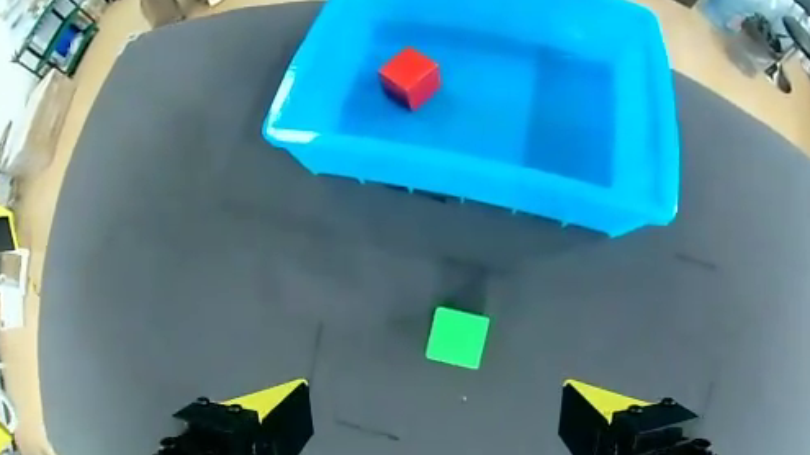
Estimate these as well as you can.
(1) hey which is further back, the green cube located at [457, 334] or the blue plastic box
Solution: blue plastic box
(2) Not the length, the width: how wide is the green cube located at [457, 334]? Use centimeters. A rough figure will do. Leave out the unit.
Solution: 3
